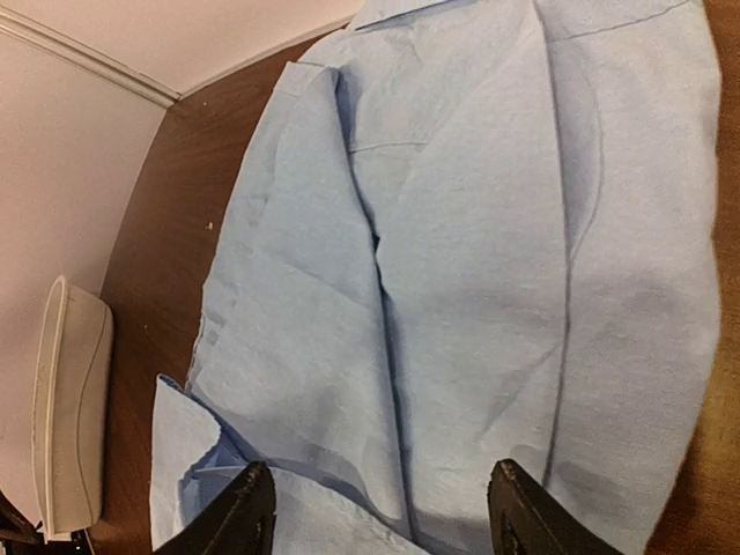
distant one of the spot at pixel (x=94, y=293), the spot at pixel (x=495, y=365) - the spot at pixel (x=94, y=293)
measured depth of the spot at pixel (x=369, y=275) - 15.4 cm
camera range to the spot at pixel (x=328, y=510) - 13.0 cm
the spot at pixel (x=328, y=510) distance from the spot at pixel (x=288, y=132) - 18.3 cm
